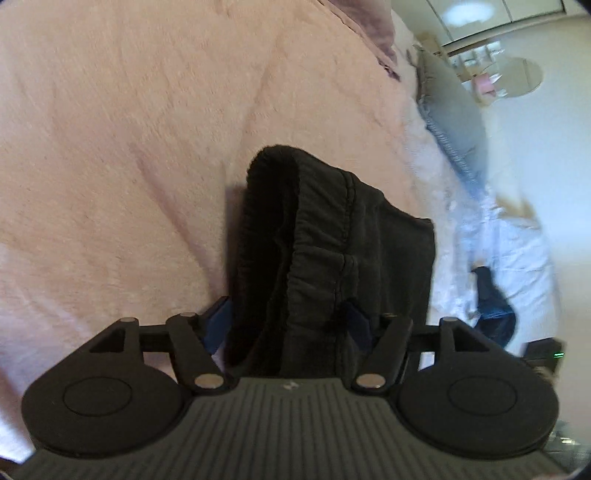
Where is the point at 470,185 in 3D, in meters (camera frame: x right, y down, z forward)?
(0.611, -0.180, 0.794)

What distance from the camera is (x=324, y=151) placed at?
0.981 feet

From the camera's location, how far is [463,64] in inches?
53.25

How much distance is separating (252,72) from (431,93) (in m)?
0.627

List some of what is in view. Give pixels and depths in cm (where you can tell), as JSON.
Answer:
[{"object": "black garment", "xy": [332, 236]}, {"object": "pale pink blanket", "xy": [111, 148], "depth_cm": 12.4}, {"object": "grey pillow", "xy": [454, 111], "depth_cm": 63.6}]

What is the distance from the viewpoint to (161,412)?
46mm

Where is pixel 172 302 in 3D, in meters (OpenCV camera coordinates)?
(-0.065, 0.034, 0.136)

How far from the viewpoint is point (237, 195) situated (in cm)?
19.1

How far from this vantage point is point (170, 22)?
17.1cm

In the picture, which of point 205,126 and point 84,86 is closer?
point 84,86

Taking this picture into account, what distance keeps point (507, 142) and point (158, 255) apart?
5.620 feet

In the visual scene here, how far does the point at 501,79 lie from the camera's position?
1174 mm

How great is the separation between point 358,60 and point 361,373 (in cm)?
51.4

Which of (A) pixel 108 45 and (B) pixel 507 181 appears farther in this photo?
(B) pixel 507 181

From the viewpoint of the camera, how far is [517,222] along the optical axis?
82.1 cm

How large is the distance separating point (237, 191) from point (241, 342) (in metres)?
0.104

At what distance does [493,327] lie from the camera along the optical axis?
0.582 meters
